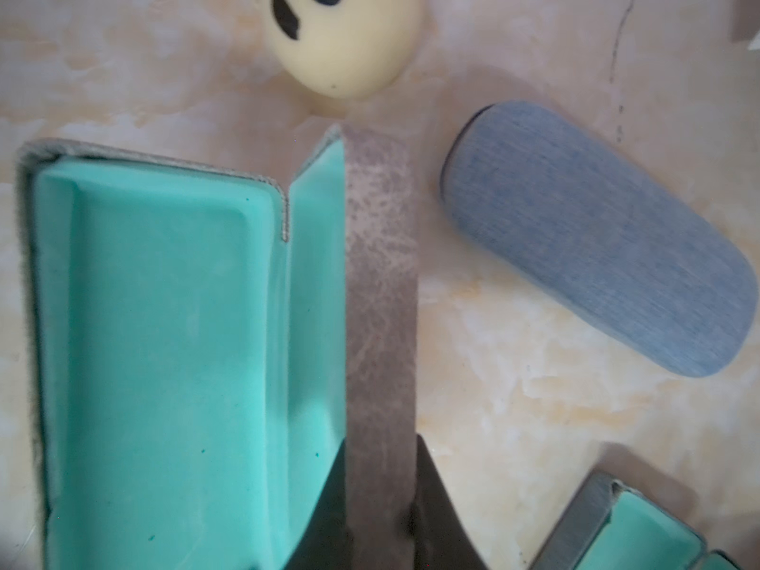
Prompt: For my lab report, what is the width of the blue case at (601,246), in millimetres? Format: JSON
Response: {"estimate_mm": 66}

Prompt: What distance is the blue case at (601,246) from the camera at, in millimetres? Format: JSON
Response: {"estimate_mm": 139}

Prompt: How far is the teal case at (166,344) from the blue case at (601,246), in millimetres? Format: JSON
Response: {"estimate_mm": 171}

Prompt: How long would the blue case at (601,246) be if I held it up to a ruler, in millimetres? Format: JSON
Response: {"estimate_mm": 165}

